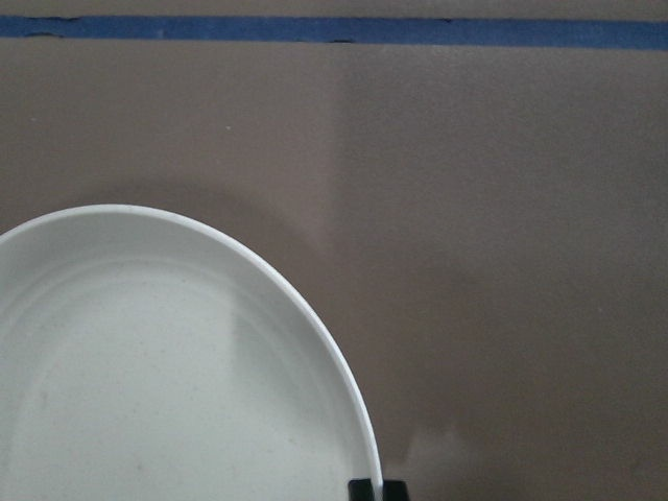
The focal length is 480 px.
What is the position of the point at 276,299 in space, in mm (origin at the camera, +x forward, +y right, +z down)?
(182, -22, 19)

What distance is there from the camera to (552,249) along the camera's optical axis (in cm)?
17.4

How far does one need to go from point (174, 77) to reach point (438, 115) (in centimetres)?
10.9

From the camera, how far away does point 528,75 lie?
176 mm

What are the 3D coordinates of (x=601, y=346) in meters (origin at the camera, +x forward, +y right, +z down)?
(0.171, 0.095, 0.034)

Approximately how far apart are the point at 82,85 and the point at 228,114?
0.07 meters

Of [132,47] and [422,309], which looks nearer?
[422,309]

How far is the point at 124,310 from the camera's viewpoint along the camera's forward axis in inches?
7.70

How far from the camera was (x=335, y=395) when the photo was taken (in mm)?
177

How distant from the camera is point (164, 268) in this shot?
7.46 inches

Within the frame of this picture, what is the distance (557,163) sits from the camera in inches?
6.86

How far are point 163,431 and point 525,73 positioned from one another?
0.645 ft

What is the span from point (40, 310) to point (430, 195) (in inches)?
6.46

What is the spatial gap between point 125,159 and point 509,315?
0.17 metres

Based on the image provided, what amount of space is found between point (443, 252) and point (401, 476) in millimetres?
87

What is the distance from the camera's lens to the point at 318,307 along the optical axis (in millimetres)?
189

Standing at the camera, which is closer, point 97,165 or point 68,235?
point 68,235

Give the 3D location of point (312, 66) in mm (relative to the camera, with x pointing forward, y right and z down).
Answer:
(190, -9, -72)

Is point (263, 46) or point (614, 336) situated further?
point (263, 46)

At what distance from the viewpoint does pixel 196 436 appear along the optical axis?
0.630 ft

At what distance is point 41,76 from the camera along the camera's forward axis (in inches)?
8.30
